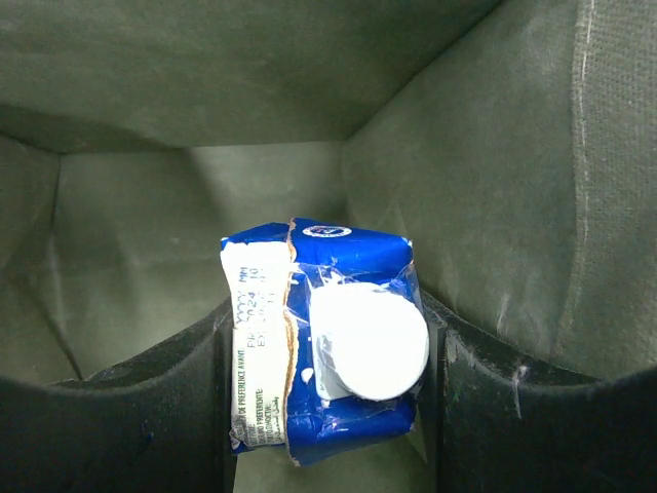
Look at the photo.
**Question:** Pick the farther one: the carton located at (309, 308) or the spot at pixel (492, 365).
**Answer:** the carton located at (309, 308)

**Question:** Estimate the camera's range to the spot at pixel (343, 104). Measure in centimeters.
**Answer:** 22.7 centimeters

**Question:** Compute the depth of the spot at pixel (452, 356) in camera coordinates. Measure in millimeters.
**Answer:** 90 millimeters

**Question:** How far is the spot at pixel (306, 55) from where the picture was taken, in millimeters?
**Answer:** 165 millimeters

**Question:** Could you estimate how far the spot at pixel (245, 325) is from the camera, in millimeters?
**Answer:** 106 millimeters

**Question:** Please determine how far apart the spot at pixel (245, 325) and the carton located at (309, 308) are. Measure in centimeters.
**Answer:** 1.7 centimeters

